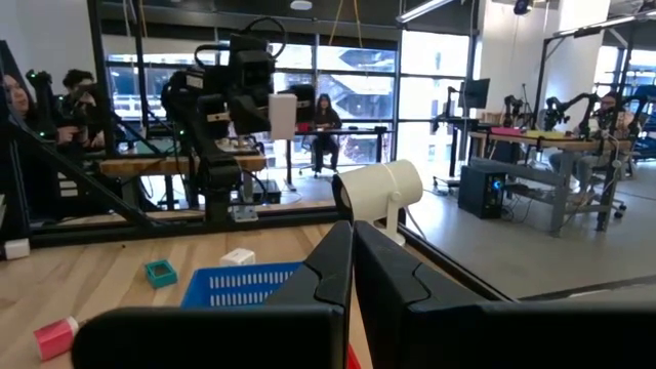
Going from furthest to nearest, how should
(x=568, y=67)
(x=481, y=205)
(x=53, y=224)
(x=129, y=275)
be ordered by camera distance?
(x=568, y=67) > (x=481, y=205) > (x=53, y=224) > (x=129, y=275)

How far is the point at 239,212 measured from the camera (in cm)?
75.4

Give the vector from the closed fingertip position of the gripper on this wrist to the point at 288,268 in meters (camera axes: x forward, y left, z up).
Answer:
(0.349, 0.062, -0.100)

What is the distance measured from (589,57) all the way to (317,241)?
169.71 inches

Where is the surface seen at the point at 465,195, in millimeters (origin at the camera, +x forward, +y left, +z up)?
(3415, -1431, -143)

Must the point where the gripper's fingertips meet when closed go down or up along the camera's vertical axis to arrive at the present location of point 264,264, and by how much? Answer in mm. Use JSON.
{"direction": "down", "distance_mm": 94}

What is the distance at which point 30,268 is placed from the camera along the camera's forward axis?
1.801 feet

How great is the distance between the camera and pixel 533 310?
1.40 inches

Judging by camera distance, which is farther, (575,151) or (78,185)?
(575,151)

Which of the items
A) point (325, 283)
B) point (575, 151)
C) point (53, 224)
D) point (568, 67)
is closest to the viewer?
point (325, 283)

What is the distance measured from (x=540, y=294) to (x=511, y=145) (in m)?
1.967

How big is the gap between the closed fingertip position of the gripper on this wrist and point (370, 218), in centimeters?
51.4

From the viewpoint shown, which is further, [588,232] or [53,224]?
[588,232]

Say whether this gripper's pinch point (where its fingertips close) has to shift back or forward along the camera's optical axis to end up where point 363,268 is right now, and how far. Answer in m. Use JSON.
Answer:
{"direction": "back", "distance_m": 0.021}

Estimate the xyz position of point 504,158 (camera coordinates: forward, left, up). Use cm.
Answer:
(353.3, -189.8, 24.3)

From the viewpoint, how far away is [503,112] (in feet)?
11.683

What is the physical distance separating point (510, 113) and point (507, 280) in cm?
199.0

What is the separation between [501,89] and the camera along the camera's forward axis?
4324 millimetres

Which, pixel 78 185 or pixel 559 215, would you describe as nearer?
pixel 78 185

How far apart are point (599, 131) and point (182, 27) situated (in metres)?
4.210

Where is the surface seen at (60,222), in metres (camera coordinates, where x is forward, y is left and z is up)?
(0.724, 0.580, -0.091)

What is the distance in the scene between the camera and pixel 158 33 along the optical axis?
368.5cm

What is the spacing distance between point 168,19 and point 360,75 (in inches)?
92.39

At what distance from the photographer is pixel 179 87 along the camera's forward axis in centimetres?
73.6

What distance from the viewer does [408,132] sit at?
4.660m

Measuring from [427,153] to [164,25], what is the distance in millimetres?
3662

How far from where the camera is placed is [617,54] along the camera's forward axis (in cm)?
367.9
